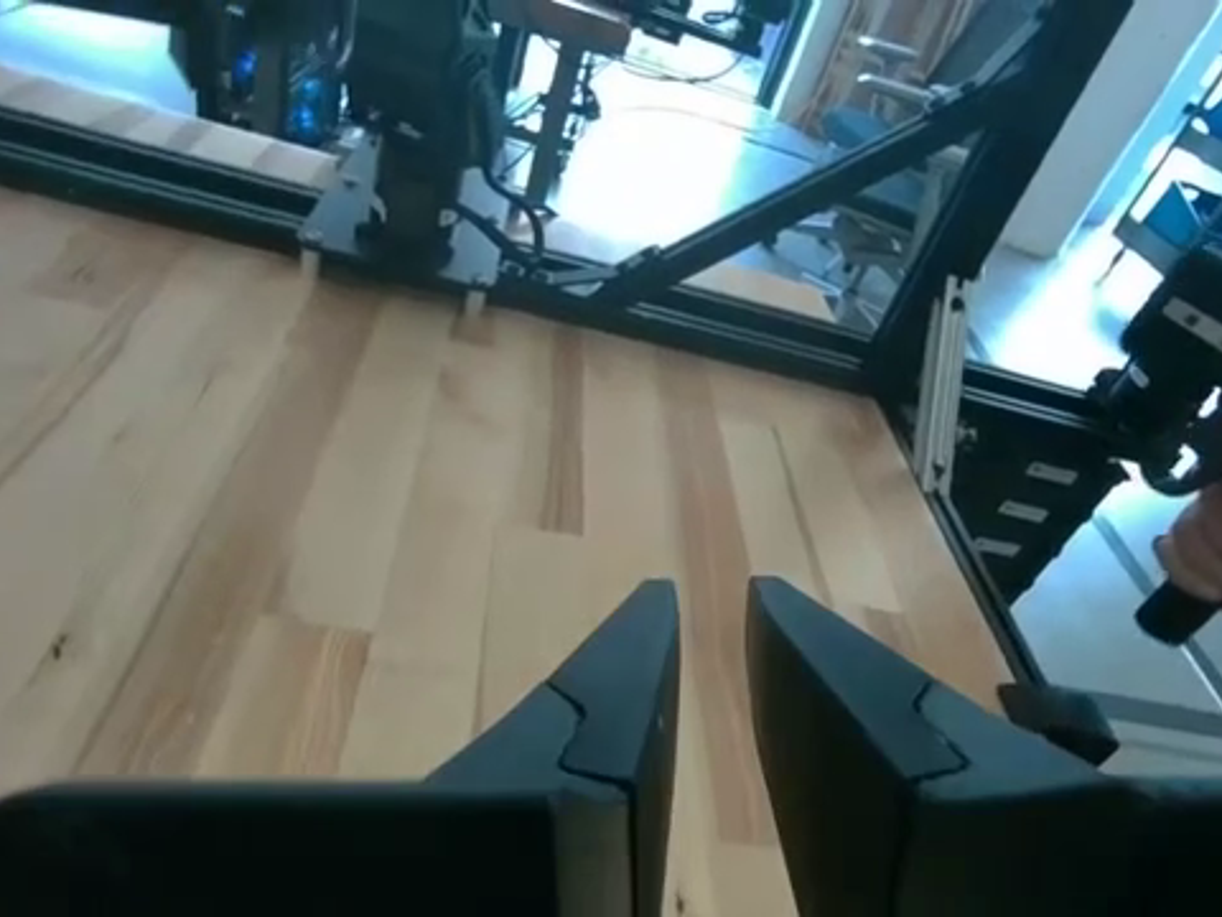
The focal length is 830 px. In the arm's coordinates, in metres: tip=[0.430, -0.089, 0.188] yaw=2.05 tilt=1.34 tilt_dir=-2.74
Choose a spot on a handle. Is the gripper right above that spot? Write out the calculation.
Handle: pixel (1174, 612)
Where the gripper would land: below the picture
Offset right in the picture: about 0.294 m
Offset up in the picture: about 0.206 m
Picture right, in the arm's axes = (cos(yaw), sin(yaw)) = (cos(2.05), sin(2.05)) = (-0.461, 0.887)
Picture up, in the arm's axes = (-sin(yaw), cos(yaw)) = (-0.887, -0.461)
Move = offset right * picture right + offset up * picture up = 0.294 * (-0.461, 0.887) + 0.206 * (-0.887, -0.461) = (-0.318, 0.166) m
Goal = tip + move = (0.430, -0.089) + (-0.318, 0.166) = (0.112, 0.077) m
Length of the move = sqrt((-0.318)^2 + 0.166^2) = 0.359 m
Lined up (within 0.02 m)? 0.359 >= 0.02, so no
